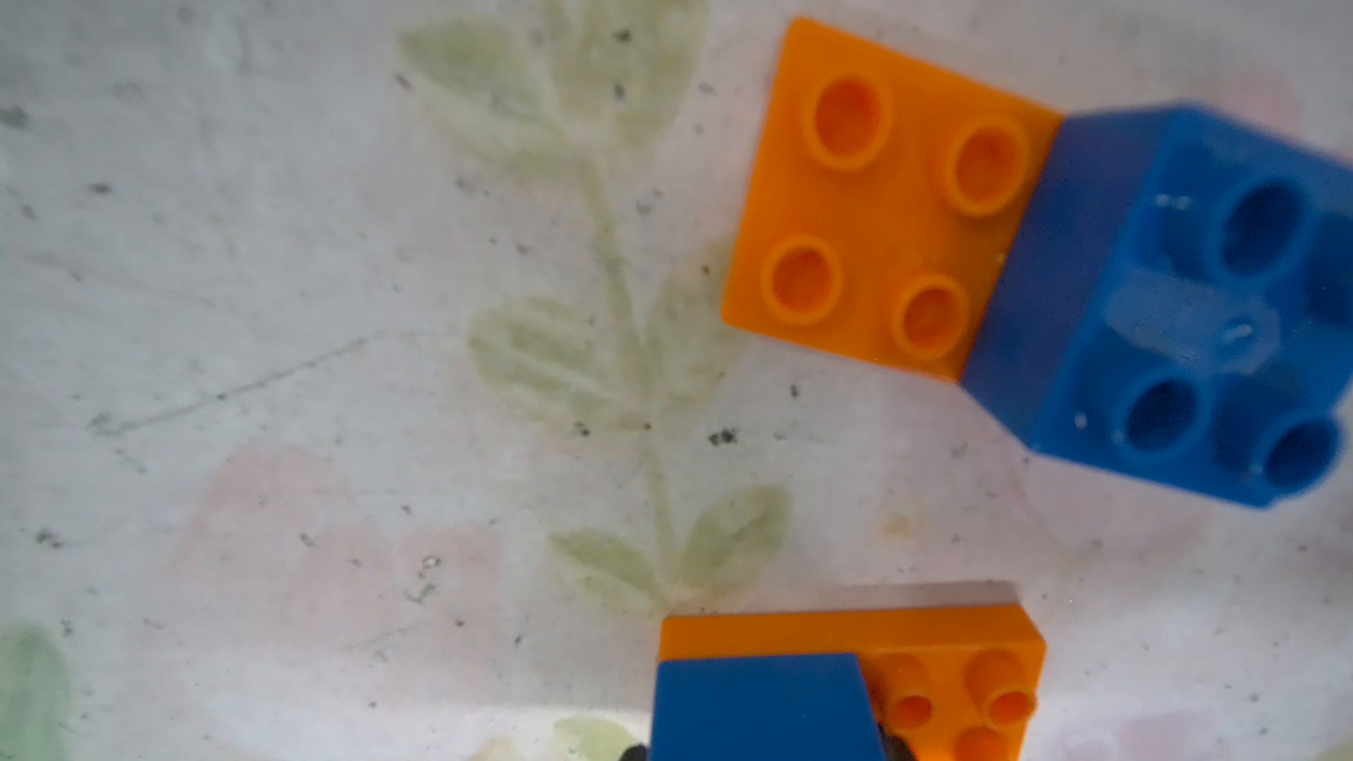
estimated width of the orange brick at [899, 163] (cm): 3
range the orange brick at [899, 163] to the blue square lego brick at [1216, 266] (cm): 3
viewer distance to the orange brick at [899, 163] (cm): 7
